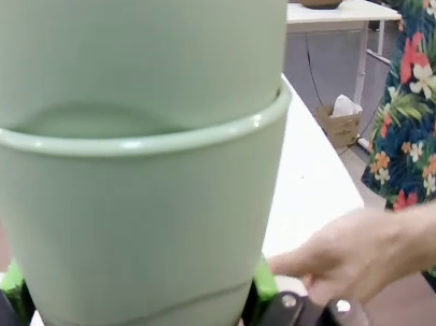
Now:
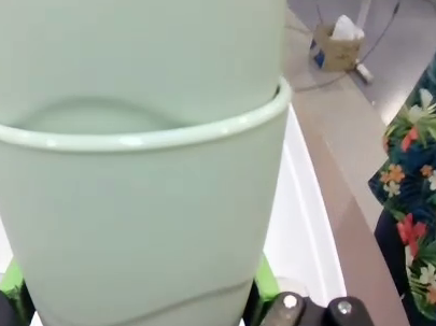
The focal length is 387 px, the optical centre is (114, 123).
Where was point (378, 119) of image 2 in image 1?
hidden
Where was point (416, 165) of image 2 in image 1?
[396, 145]
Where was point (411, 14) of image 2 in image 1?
hidden
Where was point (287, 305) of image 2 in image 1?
on the gripper
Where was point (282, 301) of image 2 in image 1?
on the gripper
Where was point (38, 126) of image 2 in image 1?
moved
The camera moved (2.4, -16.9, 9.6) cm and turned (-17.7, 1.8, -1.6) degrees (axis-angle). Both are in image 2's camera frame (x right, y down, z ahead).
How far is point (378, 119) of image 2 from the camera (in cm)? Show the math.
Match in image 1: hidden, so can't triangulate
Estimated depth: about 180.0 cm
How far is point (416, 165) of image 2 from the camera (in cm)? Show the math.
Match in image 1: (396, 145)
Lens distortion: too large to triangulate
Estimated depth: about 41.0 cm
